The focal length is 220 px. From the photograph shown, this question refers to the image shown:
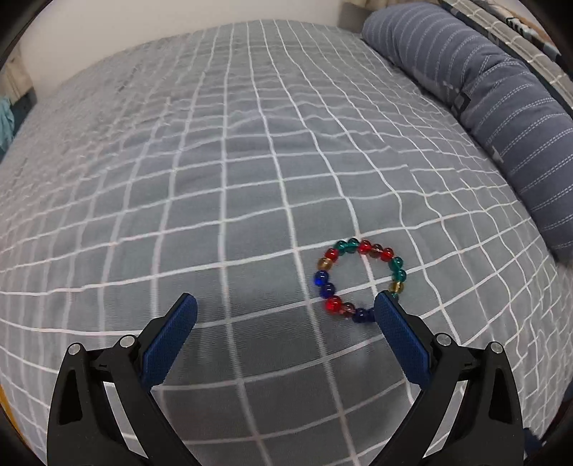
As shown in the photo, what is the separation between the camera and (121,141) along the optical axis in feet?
0.72

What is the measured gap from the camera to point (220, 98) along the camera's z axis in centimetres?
28.0

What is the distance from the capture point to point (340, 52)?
449 millimetres

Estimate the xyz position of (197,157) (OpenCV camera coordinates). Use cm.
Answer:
(-8.8, -7.9, 20.0)

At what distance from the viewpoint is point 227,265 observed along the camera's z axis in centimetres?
13.9

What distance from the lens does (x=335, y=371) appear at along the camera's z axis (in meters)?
0.11

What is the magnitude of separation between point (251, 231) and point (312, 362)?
0.10m

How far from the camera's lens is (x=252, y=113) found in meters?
0.25

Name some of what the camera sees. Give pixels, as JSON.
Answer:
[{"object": "beaded bracelet", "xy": [360, 279]}]

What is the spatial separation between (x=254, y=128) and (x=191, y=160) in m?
0.08

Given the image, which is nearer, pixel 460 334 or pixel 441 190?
pixel 460 334

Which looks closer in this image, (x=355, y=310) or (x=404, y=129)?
(x=355, y=310)

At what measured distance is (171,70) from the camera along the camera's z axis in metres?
0.36

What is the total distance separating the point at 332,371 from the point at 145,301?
0.12 metres

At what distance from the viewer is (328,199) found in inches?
6.88

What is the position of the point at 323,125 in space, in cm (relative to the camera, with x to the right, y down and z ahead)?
(4.8, -13.6, 24.6)

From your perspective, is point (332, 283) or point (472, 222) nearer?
point (332, 283)

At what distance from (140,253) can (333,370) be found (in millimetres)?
153
